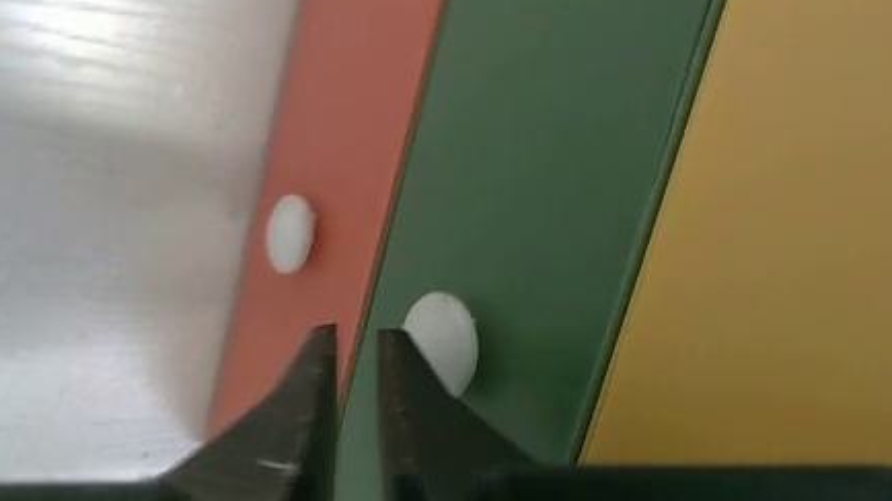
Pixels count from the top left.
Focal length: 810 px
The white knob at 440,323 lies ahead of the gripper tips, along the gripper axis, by 0.010 m.
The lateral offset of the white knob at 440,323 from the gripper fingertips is 0.017 m to the right.
